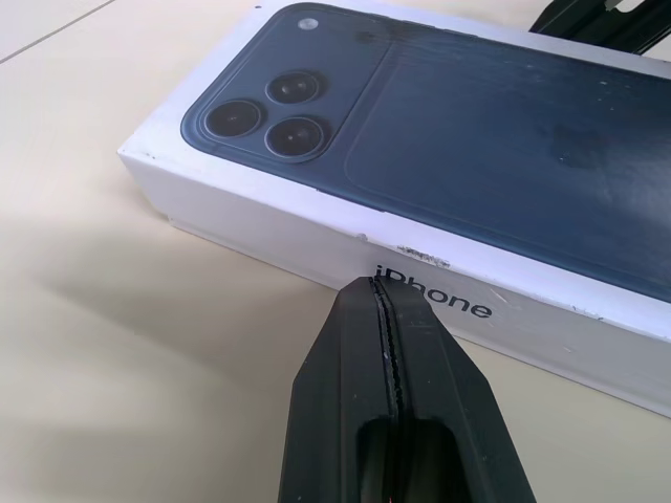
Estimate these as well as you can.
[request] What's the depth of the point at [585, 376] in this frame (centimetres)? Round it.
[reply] About 10 cm.
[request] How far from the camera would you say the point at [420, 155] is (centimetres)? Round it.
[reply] About 10 cm.
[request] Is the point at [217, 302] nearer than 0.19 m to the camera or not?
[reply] Yes.
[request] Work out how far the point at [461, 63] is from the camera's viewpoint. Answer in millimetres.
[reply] About 119 mm.
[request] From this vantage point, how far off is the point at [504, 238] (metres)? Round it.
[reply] About 0.09 m.
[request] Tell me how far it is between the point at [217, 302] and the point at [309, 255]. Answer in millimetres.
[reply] About 31 mm.
